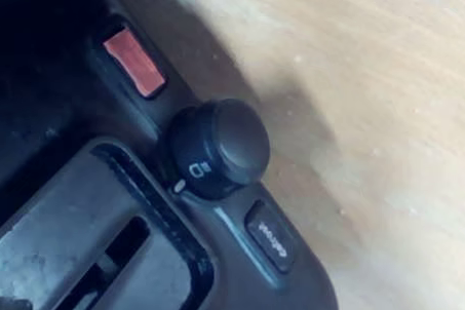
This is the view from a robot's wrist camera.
* **object width the round knob:** 37 millimetres
* **depth reading for the red button:** 281 millimetres
